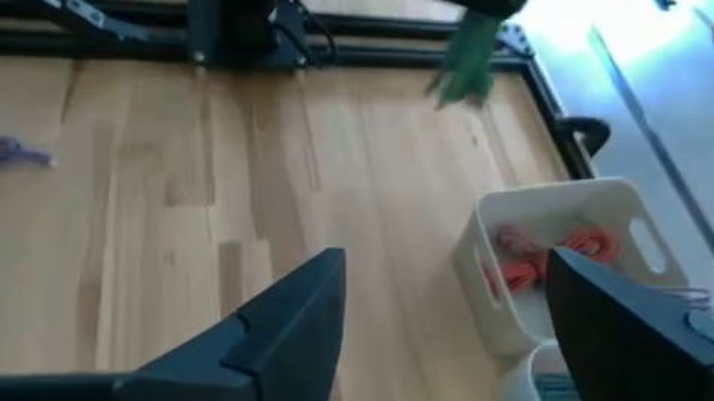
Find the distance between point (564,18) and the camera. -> I'd say 235 centimeters.
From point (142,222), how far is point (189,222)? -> It comes to 4 centimeters.
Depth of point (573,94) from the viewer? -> Close to 204 centimeters.
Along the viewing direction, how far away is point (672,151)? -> I'd estimate 197 centimeters.
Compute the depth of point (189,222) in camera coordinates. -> Its depth is about 45 centimeters.
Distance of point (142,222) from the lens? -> The camera is 44 centimeters from point (142,222).
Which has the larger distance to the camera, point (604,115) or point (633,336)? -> It would be point (604,115).
